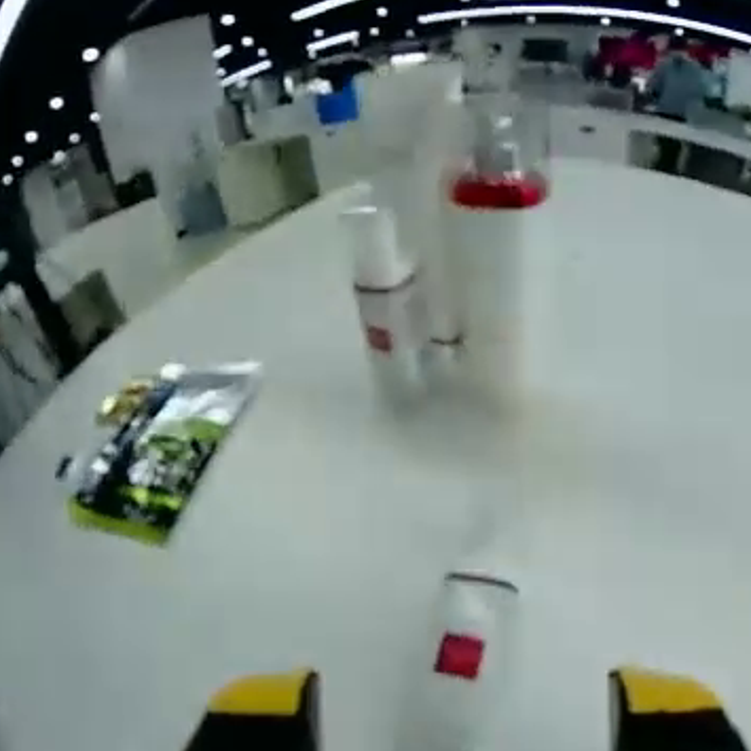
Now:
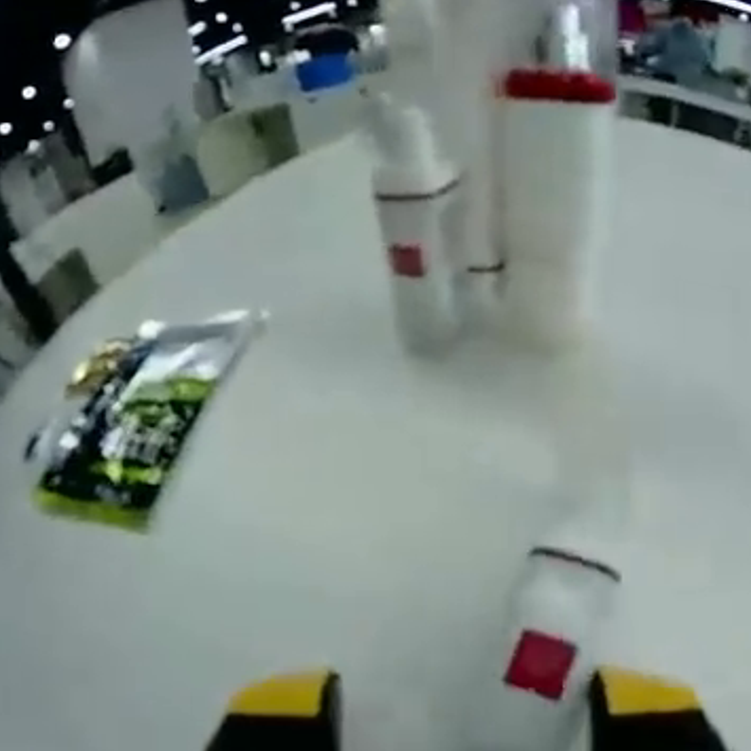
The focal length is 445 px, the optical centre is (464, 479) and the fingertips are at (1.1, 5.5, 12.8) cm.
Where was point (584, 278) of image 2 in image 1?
[526, 353]
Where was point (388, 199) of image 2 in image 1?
[361, 291]
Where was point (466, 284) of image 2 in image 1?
[430, 355]
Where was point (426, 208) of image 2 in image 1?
[390, 299]
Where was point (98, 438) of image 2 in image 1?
[126, 466]
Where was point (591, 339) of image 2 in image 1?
[538, 399]
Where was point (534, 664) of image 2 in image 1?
[455, 658]
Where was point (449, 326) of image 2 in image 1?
[417, 389]
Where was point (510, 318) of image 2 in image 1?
[469, 381]
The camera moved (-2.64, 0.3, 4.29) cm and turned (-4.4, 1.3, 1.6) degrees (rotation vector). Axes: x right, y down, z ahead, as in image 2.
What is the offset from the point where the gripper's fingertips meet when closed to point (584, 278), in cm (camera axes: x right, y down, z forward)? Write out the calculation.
Same point in image 1: (526, 353)
Lens distortion: too large to triangulate
Depth by eye ~ 17.2 cm
Right of the camera ~ 5.2 cm
Down from the camera ~ -8.7 cm
Offset = (right, down, depth) - fingertips = (5.2, -8.7, 17.2) - (1.1, 5.5, 12.8) = (4.1, -14.2, 4.4) cm
Between the fingers? no
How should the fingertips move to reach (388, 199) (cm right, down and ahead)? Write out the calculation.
Same point in image 1: (361, 291)
Lens distortion: too large to triangulate
Depth by eye ~ 14.3 cm
Right of the camera ~ -2.9 cm
Down from the camera ~ -10.7 cm
Offset = (right, down, depth) - fingertips = (-2.9, -10.7, 14.3) - (1.1, 5.5, 12.8) = (-4.0, -16.2, 1.5) cm
Between the fingers? no
